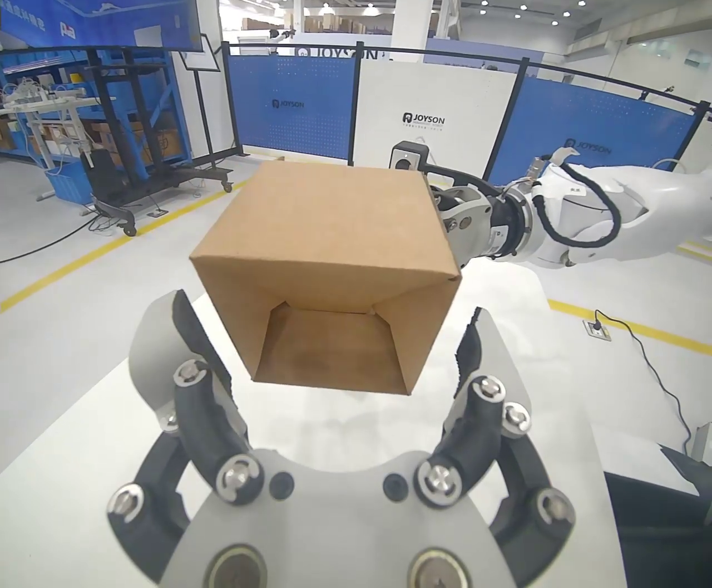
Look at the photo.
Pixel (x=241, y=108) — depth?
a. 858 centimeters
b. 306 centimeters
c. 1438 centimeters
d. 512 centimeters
b. 306 centimeters
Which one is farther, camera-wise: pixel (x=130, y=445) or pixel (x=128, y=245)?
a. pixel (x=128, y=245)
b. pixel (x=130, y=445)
a. pixel (x=128, y=245)
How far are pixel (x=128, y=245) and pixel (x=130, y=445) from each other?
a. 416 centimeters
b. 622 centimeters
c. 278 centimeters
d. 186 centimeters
d. 186 centimeters
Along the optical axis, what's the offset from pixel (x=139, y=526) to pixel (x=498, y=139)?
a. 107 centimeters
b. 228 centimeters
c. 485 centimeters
b. 228 centimeters
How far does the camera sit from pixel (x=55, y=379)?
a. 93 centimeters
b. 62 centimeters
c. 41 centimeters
a. 93 centimeters
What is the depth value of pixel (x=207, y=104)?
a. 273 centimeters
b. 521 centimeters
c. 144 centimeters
a. 273 centimeters
